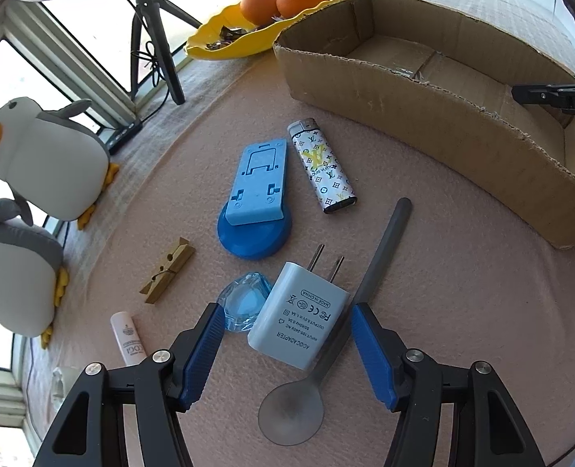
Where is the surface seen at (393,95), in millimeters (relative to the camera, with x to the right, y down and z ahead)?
(59, -78, 114)

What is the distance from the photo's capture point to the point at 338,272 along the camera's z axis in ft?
0.461

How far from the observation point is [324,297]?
0.115 meters

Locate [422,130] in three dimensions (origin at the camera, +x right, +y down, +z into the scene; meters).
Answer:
(0.081, -0.063, 0.125)

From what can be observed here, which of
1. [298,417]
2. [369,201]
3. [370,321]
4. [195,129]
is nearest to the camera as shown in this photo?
[370,321]

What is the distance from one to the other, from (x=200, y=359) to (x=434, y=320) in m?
0.118

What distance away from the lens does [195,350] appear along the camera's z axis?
0.076m

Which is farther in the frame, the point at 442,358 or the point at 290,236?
the point at 290,236

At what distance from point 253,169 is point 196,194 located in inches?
2.36

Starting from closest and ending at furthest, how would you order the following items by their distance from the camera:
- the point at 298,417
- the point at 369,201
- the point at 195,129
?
1. the point at 298,417
2. the point at 369,201
3. the point at 195,129

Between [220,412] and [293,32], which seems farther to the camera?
[293,32]

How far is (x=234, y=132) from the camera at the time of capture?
0.691 feet

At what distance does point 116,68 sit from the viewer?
262 mm

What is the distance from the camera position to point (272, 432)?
115 millimetres

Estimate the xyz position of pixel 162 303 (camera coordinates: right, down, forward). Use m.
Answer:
(-0.097, 0.053, 0.170)

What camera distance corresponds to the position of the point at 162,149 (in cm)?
24.4

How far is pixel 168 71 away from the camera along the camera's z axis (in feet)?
0.786

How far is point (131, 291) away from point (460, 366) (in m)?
0.251

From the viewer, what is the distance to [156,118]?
281 mm

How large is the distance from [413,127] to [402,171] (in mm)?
32

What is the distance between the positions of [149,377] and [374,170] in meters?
0.165

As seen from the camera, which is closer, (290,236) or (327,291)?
(327,291)

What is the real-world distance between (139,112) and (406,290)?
1.381ft
